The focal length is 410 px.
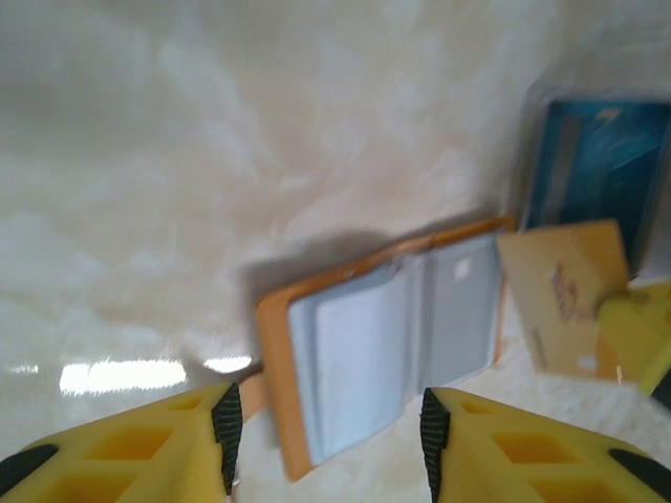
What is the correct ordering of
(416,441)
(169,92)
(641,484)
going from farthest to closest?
(416,441) > (169,92) > (641,484)

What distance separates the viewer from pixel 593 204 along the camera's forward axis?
21.8 cm

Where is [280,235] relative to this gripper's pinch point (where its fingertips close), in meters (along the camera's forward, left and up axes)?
(0.083, 0.021, 0.043)

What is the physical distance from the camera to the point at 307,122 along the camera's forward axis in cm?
16.6

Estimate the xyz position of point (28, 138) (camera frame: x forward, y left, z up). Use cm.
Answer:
(12.5, 9.2, 3.6)

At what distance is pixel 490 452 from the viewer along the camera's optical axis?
0.06m

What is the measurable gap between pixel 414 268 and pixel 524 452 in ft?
0.45

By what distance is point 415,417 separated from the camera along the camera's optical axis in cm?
26.1

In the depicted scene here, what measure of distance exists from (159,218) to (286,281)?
6.1 centimetres

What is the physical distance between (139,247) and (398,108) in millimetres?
124

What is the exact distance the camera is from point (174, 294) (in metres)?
0.16

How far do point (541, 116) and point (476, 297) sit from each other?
0.11 m

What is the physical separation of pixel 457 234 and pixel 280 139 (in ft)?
0.36

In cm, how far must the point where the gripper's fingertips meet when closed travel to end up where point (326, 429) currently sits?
11.8

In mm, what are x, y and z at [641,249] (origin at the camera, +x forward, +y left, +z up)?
(215, -165, 3)

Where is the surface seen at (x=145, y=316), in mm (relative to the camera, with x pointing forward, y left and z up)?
(159, 71, -24)

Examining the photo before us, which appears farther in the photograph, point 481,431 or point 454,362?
point 454,362

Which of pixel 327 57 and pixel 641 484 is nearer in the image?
pixel 641 484

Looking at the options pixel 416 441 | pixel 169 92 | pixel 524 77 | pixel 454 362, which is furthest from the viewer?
pixel 416 441

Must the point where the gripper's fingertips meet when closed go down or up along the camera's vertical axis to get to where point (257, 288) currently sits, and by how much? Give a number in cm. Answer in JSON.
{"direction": "up", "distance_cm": 2.0}

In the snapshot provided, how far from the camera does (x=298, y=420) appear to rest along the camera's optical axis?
194 millimetres

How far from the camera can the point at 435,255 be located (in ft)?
0.68

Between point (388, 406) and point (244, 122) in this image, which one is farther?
point (388, 406)

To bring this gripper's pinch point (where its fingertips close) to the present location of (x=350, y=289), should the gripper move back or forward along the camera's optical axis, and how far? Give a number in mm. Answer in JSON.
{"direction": "forward", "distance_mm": 86}

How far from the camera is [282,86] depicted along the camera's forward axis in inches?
6.18

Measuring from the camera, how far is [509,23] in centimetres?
20.0
